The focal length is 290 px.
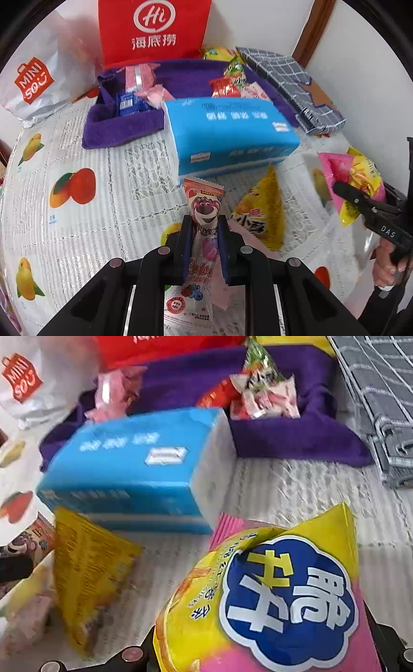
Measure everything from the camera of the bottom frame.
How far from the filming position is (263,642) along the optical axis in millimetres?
63

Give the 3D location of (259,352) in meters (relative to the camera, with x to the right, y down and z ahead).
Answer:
(0.050, -0.168, 0.291)

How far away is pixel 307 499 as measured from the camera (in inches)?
8.20

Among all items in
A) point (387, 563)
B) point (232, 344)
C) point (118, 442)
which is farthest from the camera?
point (232, 344)

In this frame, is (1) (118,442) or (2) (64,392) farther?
(2) (64,392)

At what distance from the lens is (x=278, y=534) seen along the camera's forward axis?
9.5 centimetres

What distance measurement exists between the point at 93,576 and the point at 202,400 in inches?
8.17

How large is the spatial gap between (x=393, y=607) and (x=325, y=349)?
13.94 inches

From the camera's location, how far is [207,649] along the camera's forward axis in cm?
6.7

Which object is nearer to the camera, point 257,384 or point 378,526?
point 378,526

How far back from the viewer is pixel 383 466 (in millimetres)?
198

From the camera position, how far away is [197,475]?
17.7 centimetres

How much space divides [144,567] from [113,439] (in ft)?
0.333

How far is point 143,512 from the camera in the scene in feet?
0.674

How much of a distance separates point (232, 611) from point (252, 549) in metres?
0.023

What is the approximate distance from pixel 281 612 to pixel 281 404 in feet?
0.787

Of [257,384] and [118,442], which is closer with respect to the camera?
[118,442]

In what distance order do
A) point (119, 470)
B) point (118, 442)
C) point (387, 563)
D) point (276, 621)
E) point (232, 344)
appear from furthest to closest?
1. point (232, 344)
2. point (118, 442)
3. point (119, 470)
4. point (387, 563)
5. point (276, 621)

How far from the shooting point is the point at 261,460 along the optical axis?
251 millimetres

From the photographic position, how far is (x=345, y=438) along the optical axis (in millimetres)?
216

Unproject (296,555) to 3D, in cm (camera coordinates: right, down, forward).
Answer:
(2.7, 1.5, 8.4)

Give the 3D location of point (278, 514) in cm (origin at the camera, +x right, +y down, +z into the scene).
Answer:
(5.2, 0.8, 20.7)

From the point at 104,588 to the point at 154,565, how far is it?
41 mm
